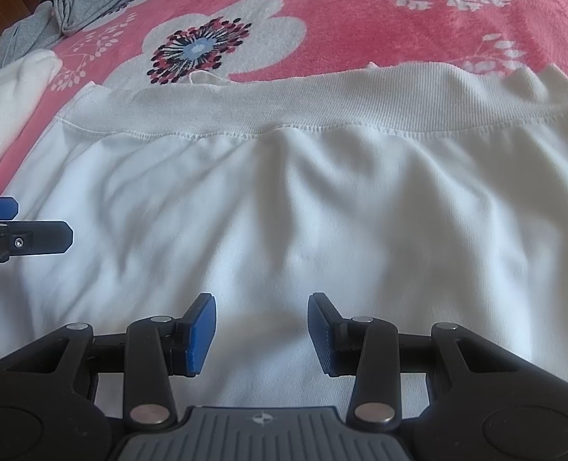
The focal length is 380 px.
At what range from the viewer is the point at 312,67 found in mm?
309

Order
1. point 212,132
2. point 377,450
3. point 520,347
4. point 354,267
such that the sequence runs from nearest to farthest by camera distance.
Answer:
point 377,450, point 520,347, point 354,267, point 212,132

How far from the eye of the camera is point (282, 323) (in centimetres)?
17.5

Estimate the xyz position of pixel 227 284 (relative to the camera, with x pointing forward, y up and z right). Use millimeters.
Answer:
(196, -28, -29)

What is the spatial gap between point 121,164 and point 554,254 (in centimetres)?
29.9

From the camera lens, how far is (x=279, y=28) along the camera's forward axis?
364 mm

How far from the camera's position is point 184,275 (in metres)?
0.209

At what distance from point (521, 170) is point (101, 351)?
0.204 metres

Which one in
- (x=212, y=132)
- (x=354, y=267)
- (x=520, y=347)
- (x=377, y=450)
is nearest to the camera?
(x=377, y=450)

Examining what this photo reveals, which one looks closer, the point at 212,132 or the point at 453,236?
the point at 453,236

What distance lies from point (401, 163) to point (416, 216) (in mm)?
36

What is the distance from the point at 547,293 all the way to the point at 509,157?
0.268 feet

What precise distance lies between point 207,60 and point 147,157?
0.502 ft

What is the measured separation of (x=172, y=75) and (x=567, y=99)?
36.9cm

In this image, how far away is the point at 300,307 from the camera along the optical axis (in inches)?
6.95

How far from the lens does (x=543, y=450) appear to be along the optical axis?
1.61 inches

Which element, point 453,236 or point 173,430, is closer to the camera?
point 173,430

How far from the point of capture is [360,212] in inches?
7.74

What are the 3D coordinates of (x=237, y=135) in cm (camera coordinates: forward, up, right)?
(27.1, 6.8, -3.4)

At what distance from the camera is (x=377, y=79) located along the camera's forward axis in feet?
0.803

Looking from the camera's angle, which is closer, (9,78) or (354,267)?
(354,267)

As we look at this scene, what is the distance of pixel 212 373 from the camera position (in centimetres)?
16.6

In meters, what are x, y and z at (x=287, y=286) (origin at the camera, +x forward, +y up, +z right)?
(0.184, -0.027, 0.002)
